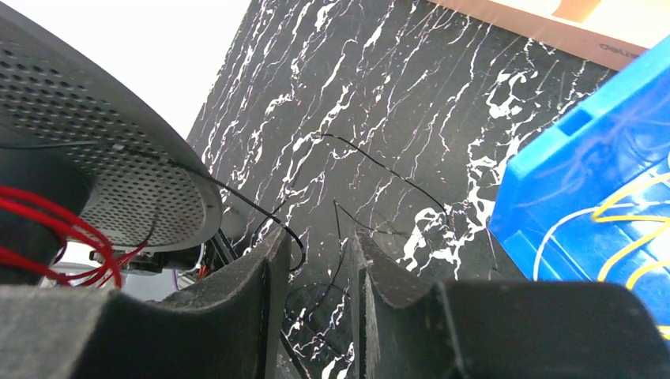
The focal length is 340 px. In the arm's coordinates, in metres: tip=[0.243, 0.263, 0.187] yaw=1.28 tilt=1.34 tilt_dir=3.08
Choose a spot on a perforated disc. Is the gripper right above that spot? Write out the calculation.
Perforated disc: at (65, 104)
Where the gripper would land: (472, 273)
Error right in the image ≈ -0.015 m
Error up in the image ≈ 0.025 m
Image right, in the arm's axes = (cos(yaw), sin(yaw)) = (cos(1.28), sin(1.28)) = (0.287, 0.958)
Image up, in the arm's axes = (-sin(yaw), cos(yaw)) = (-0.958, 0.287)
Move = error right × image right + error up × image up = -0.015 × (0.287, 0.958) + 0.025 × (-0.958, 0.287) = (-0.028, -0.007) m
Goal = tip + move = (0.243, 0.263) + (-0.028, -0.007) = (0.215, 0.256) m
Distance to move = √((-0.028)² + (-0.007)²) = 0.029 m
Lined up (within 0.02 m)? 0.029 ≥ 0.02, so no
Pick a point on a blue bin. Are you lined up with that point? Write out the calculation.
Blue bin: at (601, 151)
Where the gripper would land: (472, 273)
Error right in the image ≈ 0.101 m
Error up in the image ≈ 0.039 m
Image right, in the arm's axes = (cos(yaw), sin(yaw)) = (cos(1.28), sin(1.28)) = (0.287, 0.958)
Image up, in the arm's axes = (-sin(yaw), cos(yaw)) = (-0.958, 0.287)
Move = error right × image right + error up × image up = 0.101 × (0.287, 0.958) + 0.039 × (-0.958, 0.287) = (-0.008, 0.108) m
Goal = tip + move = (0.243, 0.263) + (-0.008, 0.108) = (0.235, 0.371) m
Distance to move = √((-0.008)² + 0.108²) = 0.108 m
Lined up (within 0.02 m)? 0.108 ≥ 0.02, so no
